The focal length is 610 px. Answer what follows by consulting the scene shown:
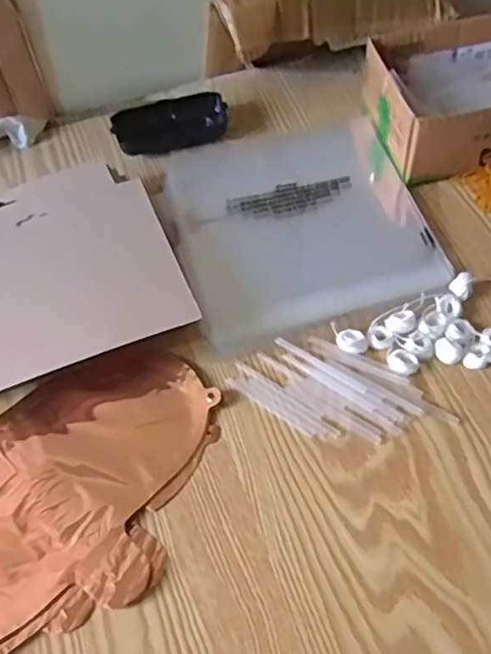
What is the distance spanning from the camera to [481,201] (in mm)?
559

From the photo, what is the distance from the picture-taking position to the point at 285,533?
404mm

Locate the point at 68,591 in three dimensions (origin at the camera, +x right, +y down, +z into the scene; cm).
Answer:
(-11.5, 17.2, 38.9)

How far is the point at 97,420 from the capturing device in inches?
17.94

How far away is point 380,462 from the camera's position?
1.402ft

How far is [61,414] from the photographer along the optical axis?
46.2 centimetres

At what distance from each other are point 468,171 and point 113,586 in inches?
18.15

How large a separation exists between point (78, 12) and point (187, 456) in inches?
21.04

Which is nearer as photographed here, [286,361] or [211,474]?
[211,474]

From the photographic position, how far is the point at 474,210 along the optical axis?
1.824 feet

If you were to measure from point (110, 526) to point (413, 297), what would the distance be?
0.30m

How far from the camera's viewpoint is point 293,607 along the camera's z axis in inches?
14.87

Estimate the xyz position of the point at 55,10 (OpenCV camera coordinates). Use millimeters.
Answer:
(-209, -346, 699)

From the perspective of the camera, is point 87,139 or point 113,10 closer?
point 87,139

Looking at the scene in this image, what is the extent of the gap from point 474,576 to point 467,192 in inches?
13.50

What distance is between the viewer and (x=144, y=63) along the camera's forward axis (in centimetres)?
74.2

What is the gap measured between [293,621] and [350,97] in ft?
1.69

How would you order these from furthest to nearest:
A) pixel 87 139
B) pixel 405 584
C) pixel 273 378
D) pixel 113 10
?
pixel 113 10, pixel 87 139, pixel 273 378, pixel 405 584

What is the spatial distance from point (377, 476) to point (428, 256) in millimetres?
201

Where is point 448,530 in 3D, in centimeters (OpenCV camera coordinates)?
(13.5, 13.5, 39.8)

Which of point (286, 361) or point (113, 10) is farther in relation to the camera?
point (113, 10)

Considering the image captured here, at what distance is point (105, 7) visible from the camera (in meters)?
0.71

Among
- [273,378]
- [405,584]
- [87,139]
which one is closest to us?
[405,584]
